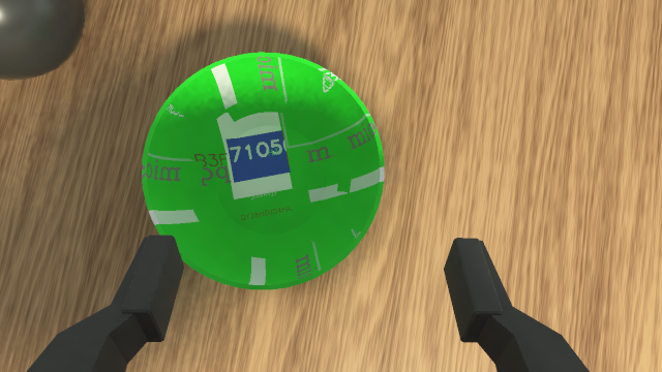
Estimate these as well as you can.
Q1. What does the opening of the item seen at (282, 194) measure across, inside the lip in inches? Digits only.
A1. 3

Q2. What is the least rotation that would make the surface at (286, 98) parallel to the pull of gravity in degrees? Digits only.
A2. 38

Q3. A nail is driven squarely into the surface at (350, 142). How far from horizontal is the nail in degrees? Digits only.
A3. 34

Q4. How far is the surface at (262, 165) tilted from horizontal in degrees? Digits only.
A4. 0

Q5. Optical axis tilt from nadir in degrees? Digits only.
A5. 8

